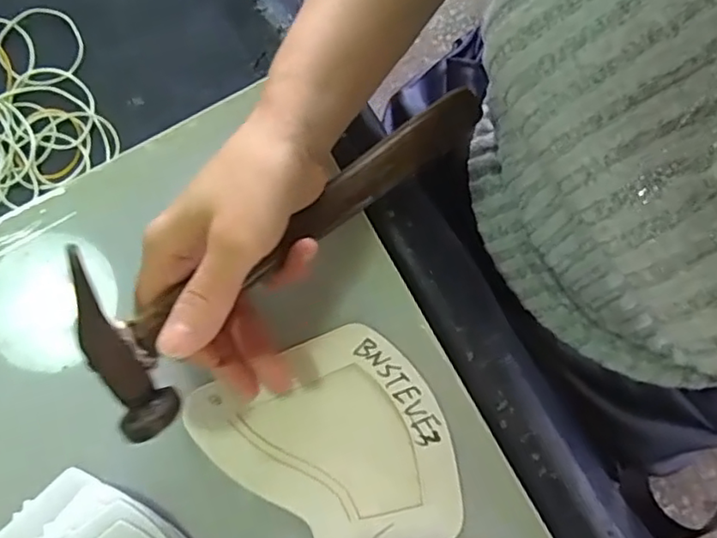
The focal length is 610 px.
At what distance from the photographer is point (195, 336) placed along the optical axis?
0.245 m

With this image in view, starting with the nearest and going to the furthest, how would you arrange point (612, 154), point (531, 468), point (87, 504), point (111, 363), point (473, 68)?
1. point (612, 154)
2. point (111, 363)
3. point (87, 504)
4. point (531, 468)
5. point (473, 68)

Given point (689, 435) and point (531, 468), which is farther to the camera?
point (689, 435)

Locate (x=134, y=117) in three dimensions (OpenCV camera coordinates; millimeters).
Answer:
(-141, -94, 356)

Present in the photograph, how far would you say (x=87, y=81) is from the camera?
0.353 m

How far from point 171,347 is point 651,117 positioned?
0.651 feet

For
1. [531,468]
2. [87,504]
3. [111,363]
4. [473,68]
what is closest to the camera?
[111,363]

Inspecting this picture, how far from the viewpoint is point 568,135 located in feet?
0.819

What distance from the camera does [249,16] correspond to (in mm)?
363

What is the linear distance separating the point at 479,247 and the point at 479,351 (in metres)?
0.102

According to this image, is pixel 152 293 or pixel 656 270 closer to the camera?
pixel 656 270

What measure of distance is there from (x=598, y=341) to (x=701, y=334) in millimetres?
189

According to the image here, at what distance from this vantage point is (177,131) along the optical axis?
0.337 meters

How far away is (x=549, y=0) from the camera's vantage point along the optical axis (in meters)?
0.229

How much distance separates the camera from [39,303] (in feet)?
1.065

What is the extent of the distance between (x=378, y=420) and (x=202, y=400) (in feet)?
0.304

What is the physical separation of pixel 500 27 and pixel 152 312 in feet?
0.636

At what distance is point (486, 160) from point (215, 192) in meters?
0.230

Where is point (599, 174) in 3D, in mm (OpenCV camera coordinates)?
(92, -38, 247)

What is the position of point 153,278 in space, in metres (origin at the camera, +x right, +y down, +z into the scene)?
(-0.094, 0.004, 0.266)

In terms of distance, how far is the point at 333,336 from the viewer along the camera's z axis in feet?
1.087

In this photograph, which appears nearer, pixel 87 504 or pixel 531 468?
pixel 87 504

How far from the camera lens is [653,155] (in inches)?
8.86
